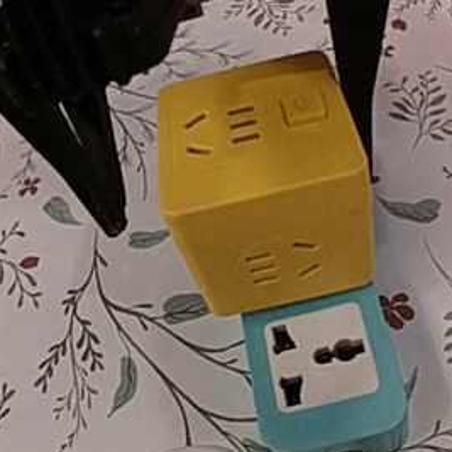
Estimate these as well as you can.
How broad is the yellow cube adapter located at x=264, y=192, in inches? around 2.2in
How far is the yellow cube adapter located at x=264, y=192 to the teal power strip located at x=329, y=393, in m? around 0.070m
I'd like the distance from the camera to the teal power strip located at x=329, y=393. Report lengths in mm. around 177mm
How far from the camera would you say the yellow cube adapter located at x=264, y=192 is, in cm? around 15.6cm
